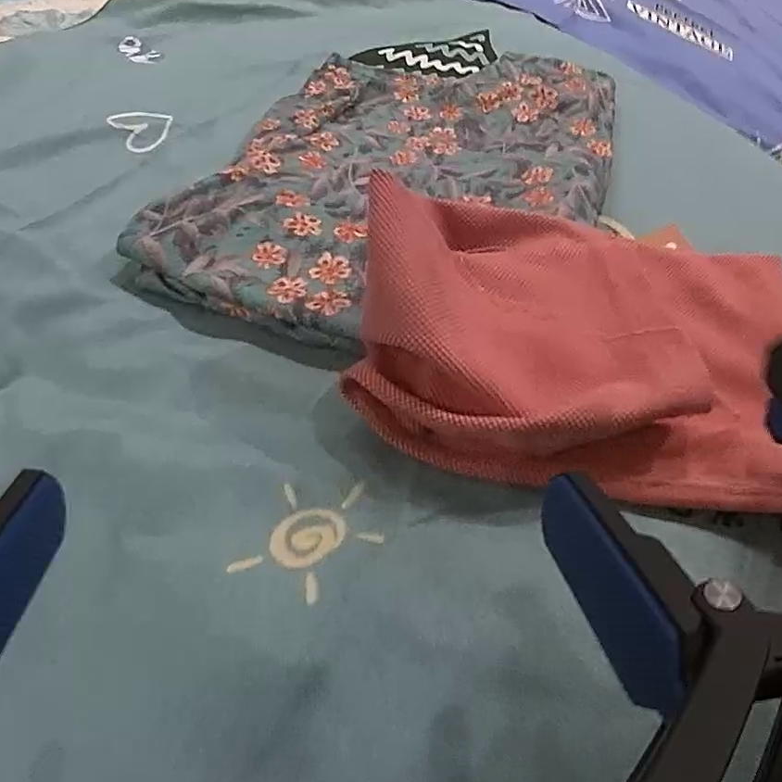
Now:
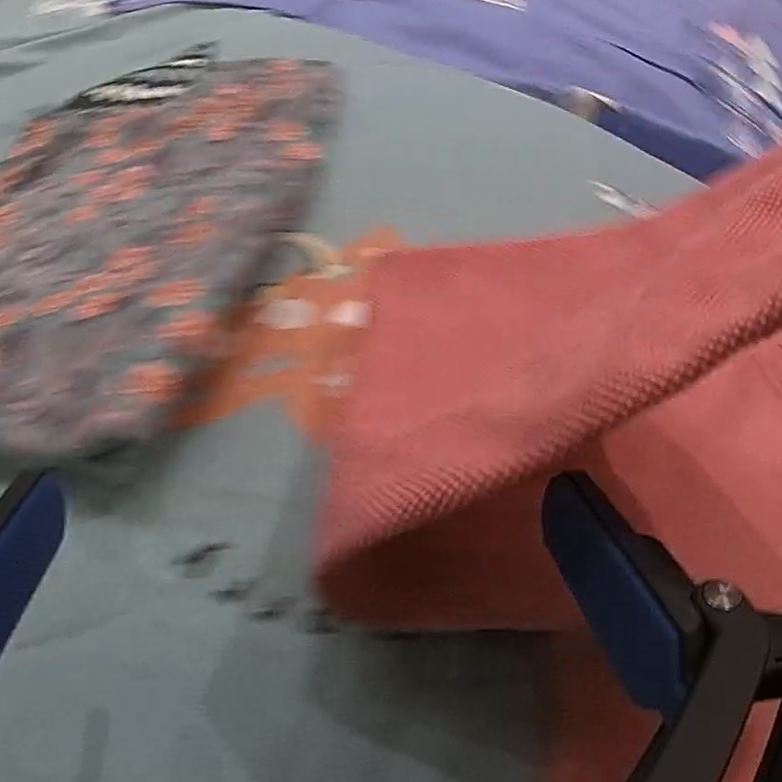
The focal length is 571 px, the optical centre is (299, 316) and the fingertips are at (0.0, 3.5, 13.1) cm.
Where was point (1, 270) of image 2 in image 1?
[336, 188]
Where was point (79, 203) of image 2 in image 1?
[400, 147]
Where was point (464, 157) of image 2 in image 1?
[717, 183]
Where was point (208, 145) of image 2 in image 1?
[517, 124]
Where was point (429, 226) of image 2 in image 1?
[702, 234]
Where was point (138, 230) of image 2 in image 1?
[475, 182]
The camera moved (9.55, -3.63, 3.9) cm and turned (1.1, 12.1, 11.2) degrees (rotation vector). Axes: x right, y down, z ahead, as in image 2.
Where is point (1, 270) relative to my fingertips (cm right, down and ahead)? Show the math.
Match in image 1: (336, 188)
Lens distortion: too large to triangulate
Depth ≈ 26.5 cm
Right of the camera ≈ -15.4 cm
Down from the camera ≈ -2.4 cm
Offset = (right, down, depth) − fingertips = (-15.4, -2.4, 26.5) − (0.0, 3.5, 13.1) = (-15.4, -5.9, 13.4) cm
Between the fingers? no
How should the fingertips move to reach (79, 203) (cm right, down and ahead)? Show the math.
Match in image 1: (400, 147)
Lens distortion: too large to triangulate
Depth ≈ 31.0 cm
Right of the camera ≈ -12.8 cm
Down from the camera ≈ -6.6 cm
Offset = (right, down, depth) − fingertips = (-12.8, -6.6, 31.0) − (0.0, 3.5, 13.1) = (-12.8, -10.1, 17.9) cm
Between the fingers? no
